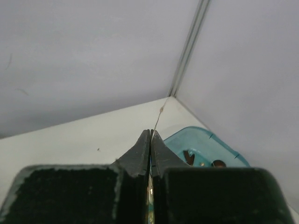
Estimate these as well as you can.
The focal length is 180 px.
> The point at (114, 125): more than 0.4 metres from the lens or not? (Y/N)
Y.
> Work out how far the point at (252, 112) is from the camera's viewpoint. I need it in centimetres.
I'd estimate 61.2 centimetres.
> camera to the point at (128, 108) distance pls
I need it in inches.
Its depth is about 29.4 inches.
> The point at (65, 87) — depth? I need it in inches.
Around 23.3 inches.
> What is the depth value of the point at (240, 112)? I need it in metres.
I'd say 0.645 metres.
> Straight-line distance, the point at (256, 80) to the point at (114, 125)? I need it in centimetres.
It comes to 50.0 centimetres.
